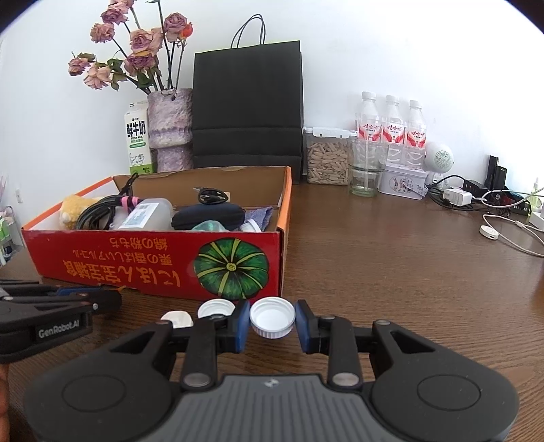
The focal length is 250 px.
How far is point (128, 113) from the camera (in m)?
0.548
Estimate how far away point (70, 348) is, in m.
0.152
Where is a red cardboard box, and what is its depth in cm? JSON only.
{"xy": [203, 266], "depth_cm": 19.4}
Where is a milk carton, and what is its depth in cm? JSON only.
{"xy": [136, 123], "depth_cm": 55.9}
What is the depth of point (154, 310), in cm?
20.4
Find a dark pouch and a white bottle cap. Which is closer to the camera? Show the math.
Dark pouch: pixel (231, 215), depth ≈ 23.5 cm
White bottle cap: pixel (272, 313), depth ≈ 13.1 cm
Depths: 13.1 < 23.5
Closer to the camera: white bottle cap
